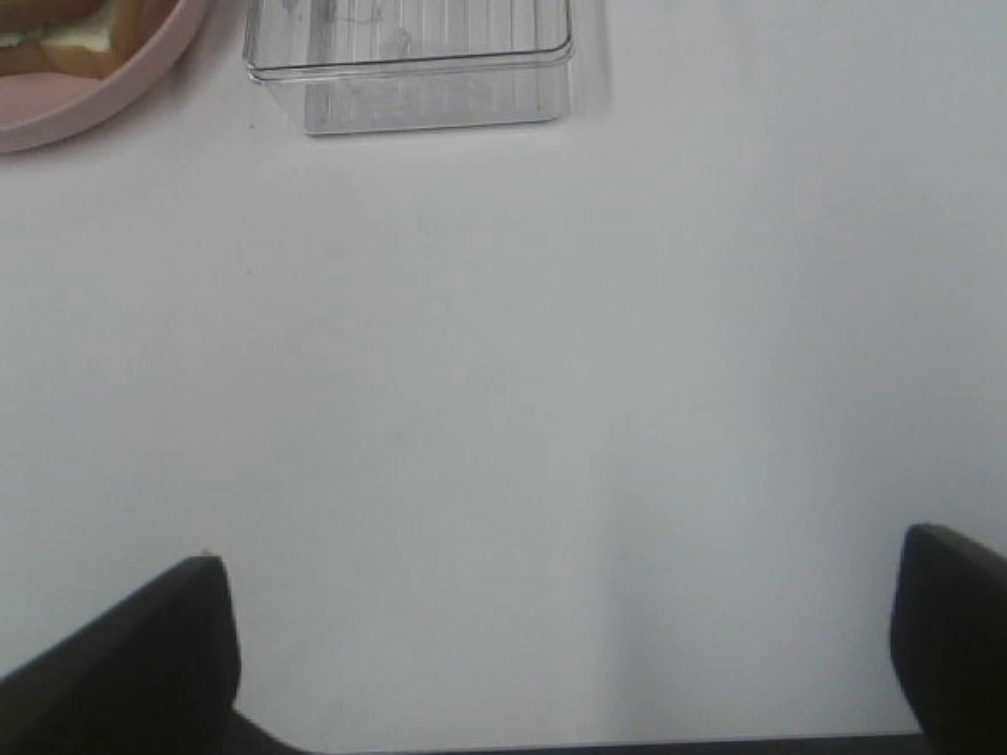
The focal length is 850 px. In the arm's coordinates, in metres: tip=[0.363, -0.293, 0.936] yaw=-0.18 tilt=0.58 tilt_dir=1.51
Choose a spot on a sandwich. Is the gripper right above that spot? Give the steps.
Sandwich: pixel (60, 31)
Going straight down, the gripper lands at: (575, 577)
Offset right in the picture ~ -0.227 m
Offset up in the picture ~ 0.235 m
Picture right, in the arm's axes = (cos(yaw), sin(yaw)) = (cos(-0.18), sin(-0.18)) = (0.984, -0.179)
Picture up, in the arm's axes = (-sin(yaw), cos(yaw)) = (0.179, 0.984)
Move = offset right * picture right + offset up * picture up = -0.227 * (0.984, -0.179) + 0.235 * (0.179, 0.984) = (-0.181, 0.272) m
New position = tip + move = (0.363, -0.293) + (-0.181, 0.272) = (0.182, -0.021) m
Length of the move = sqrt((-0.181)**2 + 0.272**2) = 0.327 m
Lined up (within 0.02 m)? 0.327 >= 0.02, so no
